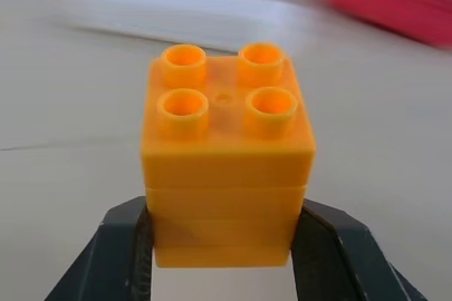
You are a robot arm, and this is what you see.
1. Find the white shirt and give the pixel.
not visible
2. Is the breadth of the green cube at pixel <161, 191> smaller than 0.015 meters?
green cube not found
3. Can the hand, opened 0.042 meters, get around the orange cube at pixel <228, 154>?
yes
